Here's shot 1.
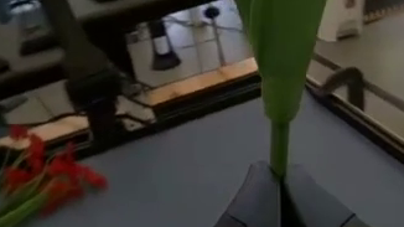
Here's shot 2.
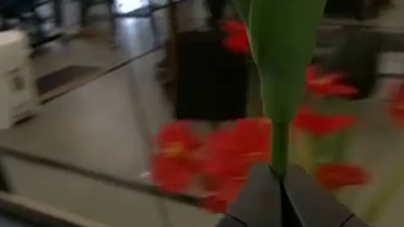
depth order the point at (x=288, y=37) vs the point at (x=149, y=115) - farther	The point at (x=149, y=115).
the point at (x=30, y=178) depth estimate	241.8 cm.
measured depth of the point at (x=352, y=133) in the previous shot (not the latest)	60.8 cm.
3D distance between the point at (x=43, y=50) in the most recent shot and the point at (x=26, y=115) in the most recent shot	190.7 cm.
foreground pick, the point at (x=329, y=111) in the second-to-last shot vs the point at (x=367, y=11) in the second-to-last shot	The point at (x=329, y=111) in the second-to-last shot.
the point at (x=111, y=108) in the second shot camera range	322.0 cm.
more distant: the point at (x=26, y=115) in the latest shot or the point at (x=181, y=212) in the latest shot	The point at (x=26, y=115) in the latest shot.
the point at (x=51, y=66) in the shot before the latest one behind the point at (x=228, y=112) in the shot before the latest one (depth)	24.9 cm.
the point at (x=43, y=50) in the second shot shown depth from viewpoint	492.3 cm.
